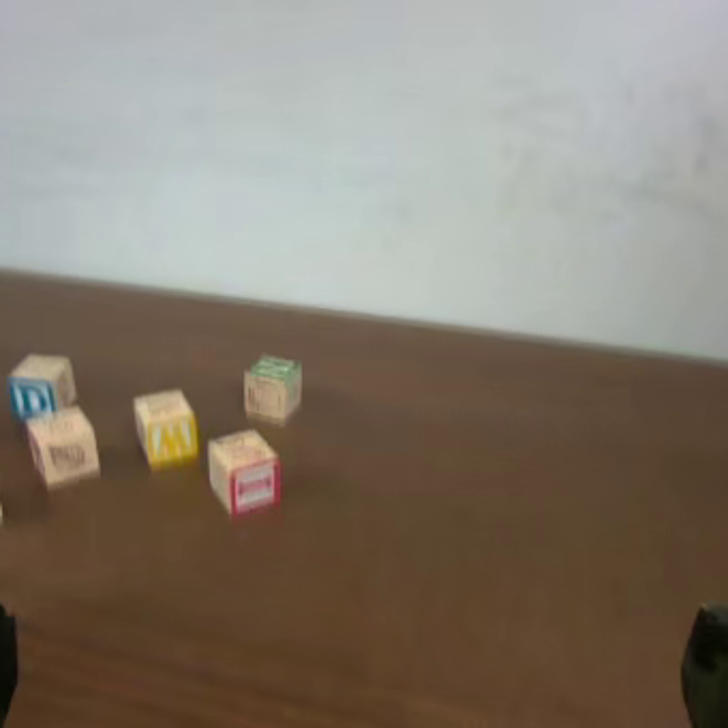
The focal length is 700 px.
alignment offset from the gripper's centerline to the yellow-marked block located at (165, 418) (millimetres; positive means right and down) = -109, 118
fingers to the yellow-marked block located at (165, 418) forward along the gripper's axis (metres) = 0.293
